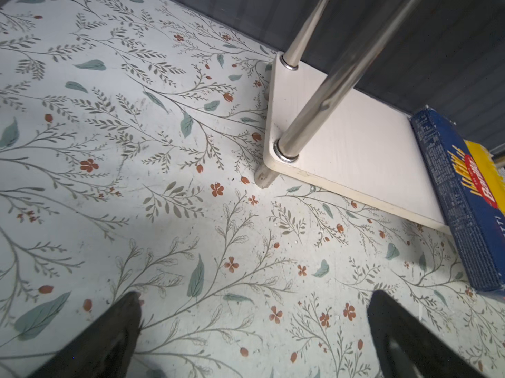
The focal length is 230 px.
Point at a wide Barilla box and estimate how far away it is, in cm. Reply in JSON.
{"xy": [501, 276], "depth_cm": 23.7}
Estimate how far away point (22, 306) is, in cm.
16.4
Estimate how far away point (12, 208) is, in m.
0.187
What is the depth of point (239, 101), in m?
0.359
